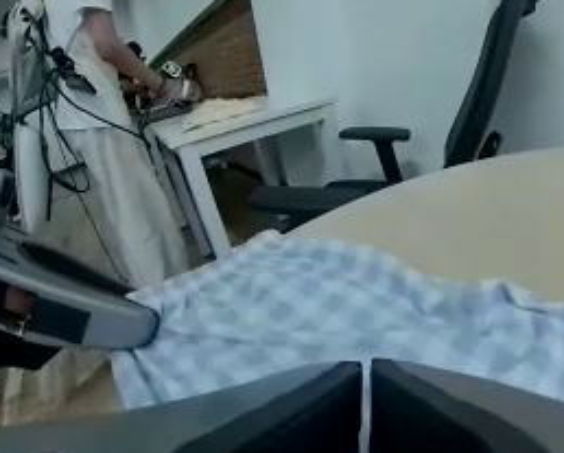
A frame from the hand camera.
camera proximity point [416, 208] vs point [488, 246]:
Point [488, 246].
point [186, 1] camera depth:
235.9 centimetres.
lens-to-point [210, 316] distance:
21.8 centimetres.
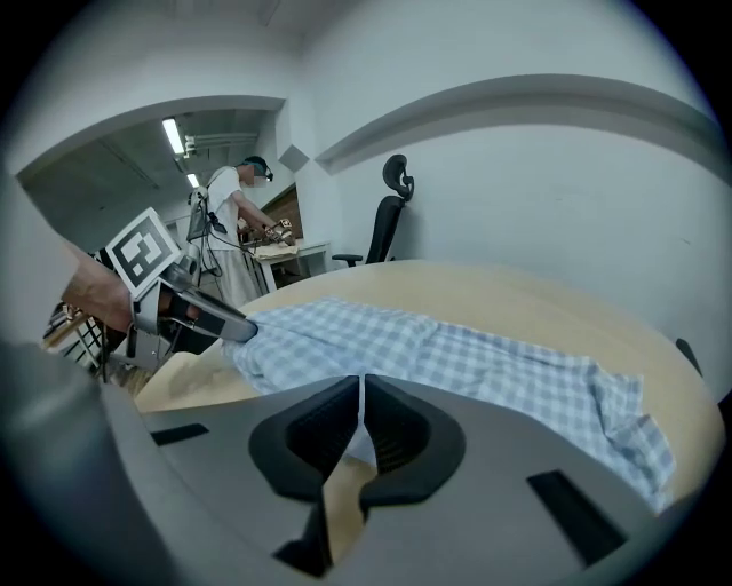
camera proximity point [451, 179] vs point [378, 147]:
Point [451, 179].
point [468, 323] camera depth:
23.5 centimetres.
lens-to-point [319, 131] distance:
107.9 centimetres.
